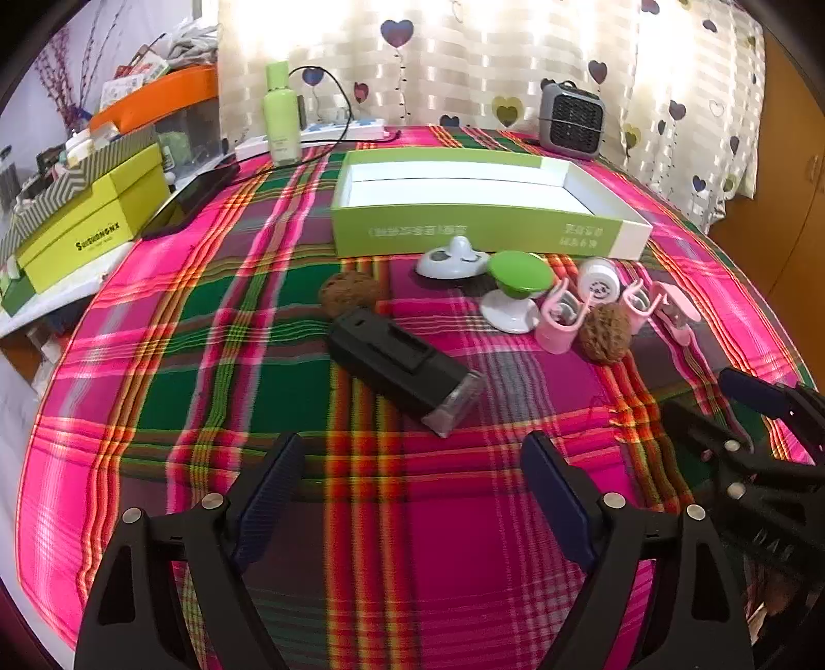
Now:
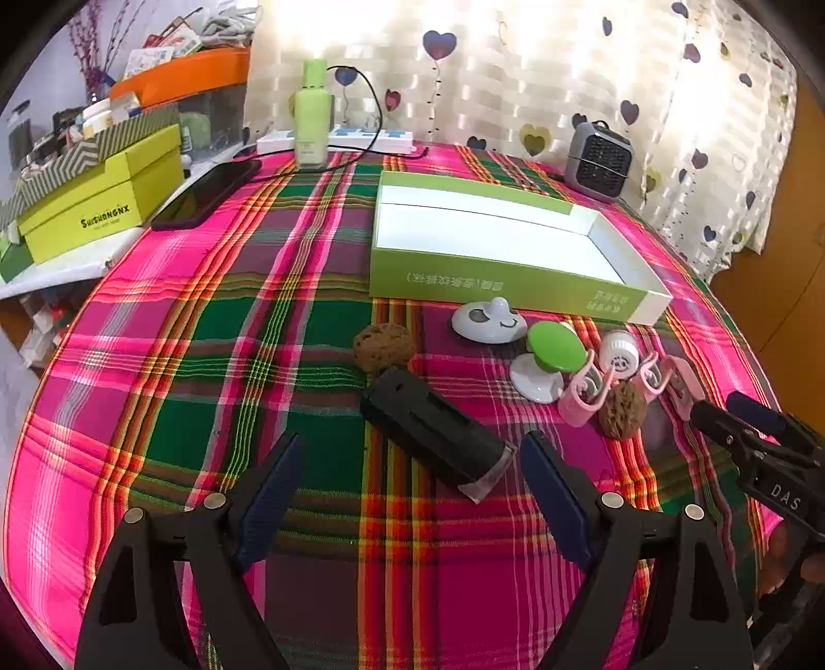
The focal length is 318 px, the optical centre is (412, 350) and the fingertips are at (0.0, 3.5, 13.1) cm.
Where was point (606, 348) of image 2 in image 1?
[582, 276]
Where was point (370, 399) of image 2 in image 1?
[333, 339]
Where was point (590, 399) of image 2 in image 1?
[568, 322]
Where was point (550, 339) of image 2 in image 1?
[512, 263]
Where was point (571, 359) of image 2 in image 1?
[536, 280]
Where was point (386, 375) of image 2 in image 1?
[349, 315]
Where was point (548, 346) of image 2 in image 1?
[510, 269]
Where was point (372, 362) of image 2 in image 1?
[337, 307]
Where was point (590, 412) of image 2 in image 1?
[567, 333]
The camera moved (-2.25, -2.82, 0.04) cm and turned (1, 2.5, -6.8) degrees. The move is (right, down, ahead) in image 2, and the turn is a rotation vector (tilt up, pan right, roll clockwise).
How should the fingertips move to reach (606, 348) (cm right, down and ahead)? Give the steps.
In image 1: (582, 276)
Lens distortion: too large to triangulate
Estimated depth ≈ 17.1 cm
Right of the camera ≈ 12.0 cm
Down from the camera ≈ -0.1 cm
From the fingertips = (right, down, depth) - fingertips = (12.0, -0.1, 17.1) - (0.0, 3.5, 13.1) = (12.0, -3.6, 4.0) cm
Between the fingers? no
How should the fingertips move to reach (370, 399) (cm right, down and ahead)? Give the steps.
In image 1: (333, 339)
Lens distortion: small
Corrected for the turn = (333, 339) rotated by (-1, -2.5, 6.8) degrees = (320, 334)
Parallax in y = 334 - 399 = -65 px
Pixels from centre = 334 - 350 = -16 px
Depth = (focal length * move down - pixels from centre * move ahead) / parallax = (318 * (-2.82) - (-16) * 0.04) / (-65) = (-896.76 - (-0.64)) / (-65) = -896.12 / (-65) = 13.8 cm
Right of the camera = (x - centre x) * depth / focal length = (370 - 412) * 13.8 / 318 = -1.8 cm
Down from the camera = (y - centre y) * depth / focal length = (399 - 350) * 13.8 / 318 = 2.1 cm
From the fingertips = (right, down, depth) - fingertips = (-1.8, 2.1, 13.8) - (0.0, 3.5, 13.1) = (-1.8, -1.4, 0.7) cm
Between the fingers? maybe
